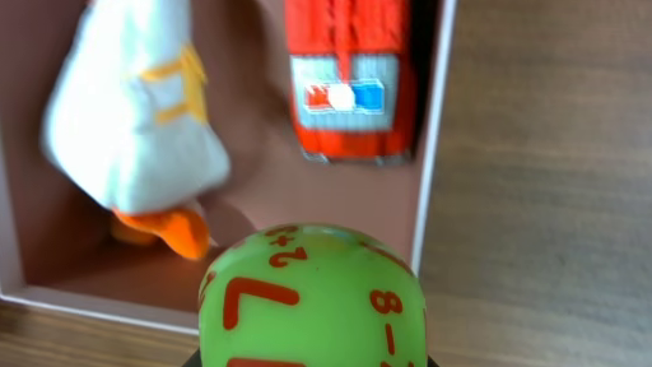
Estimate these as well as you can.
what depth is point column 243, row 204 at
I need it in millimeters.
In this image, the depth of point column 243, row 204 is roughly 254 mm.
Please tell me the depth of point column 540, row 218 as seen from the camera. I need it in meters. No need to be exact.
Measured from the camera, point column 540, row 218 is 0.23 m away.
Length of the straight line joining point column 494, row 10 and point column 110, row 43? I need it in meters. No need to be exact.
A string stretched from point column 494, row 10 to point column 110, row 43 would measure 0.18 m.
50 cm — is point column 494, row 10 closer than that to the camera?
Yes
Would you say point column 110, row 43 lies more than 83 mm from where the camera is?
Yes
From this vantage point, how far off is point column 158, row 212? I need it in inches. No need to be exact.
Measured from the camera, point column 158, row 212 is 8 in away.
